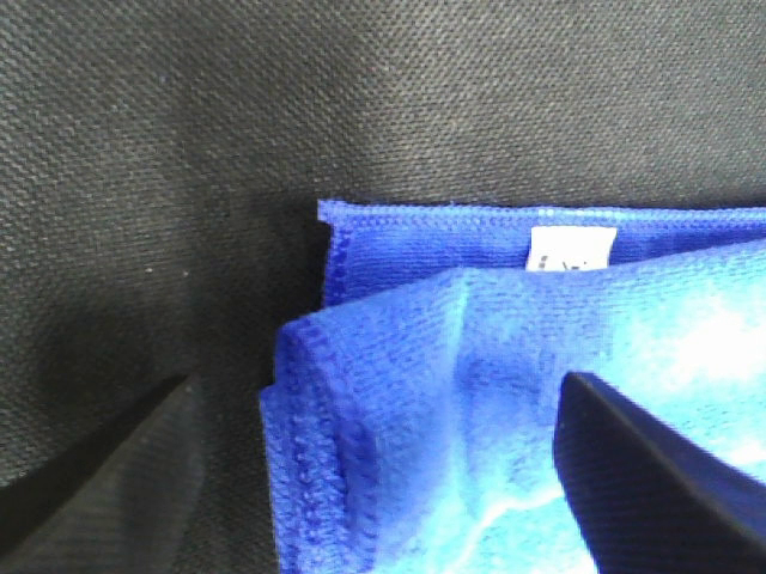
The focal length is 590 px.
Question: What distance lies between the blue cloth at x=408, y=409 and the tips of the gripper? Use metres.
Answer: My estimate: 0.006 m.

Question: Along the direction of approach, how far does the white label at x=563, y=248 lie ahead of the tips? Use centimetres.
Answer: Estimated 4.6 cm.

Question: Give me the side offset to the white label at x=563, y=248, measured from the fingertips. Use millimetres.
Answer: 49 mm to the right.

